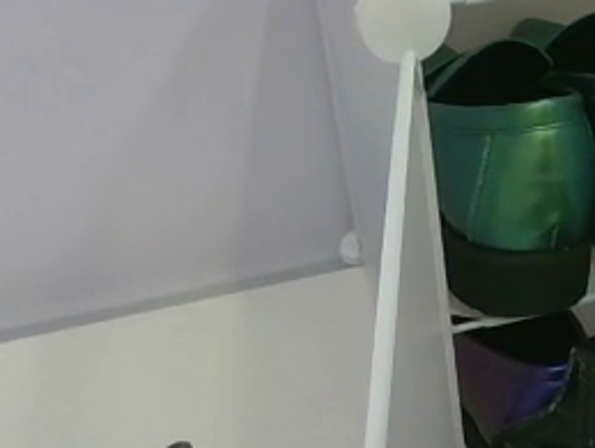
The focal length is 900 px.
(1) What distance is pixel [472, 219] from the camera at?
a: 439 millimeters
b: 1341 millimeters
c: 767 millimeters
Solution: a
(2) Determine the distance from pixel [221, 304] to pixel [251, 143].
a: 223 millimeters
b: 136 millimeters
Solution: b
(3) Which is the more distant of pixel [251, 143] and pixel [575, 47]?
a: pixel [575, 47]
b: pixel [251, 143]
Solution: b
(4) how far away is pixel [136, 221] from the camera in this shot
a: 758 millimeters
b: 1547 millimeters
Solution: a
(5) I'd like the distance from the camera to pixel [279, 433].
a: 6052 millimeters
b: 2850 millimeters
c: 632 millimeters
d: 1342 millimeters
Solution: c
(6) distance pixel [279, 433] and pixel [272, 60]
a: 542 millimeters
b: 274 millimeters
Solution: b
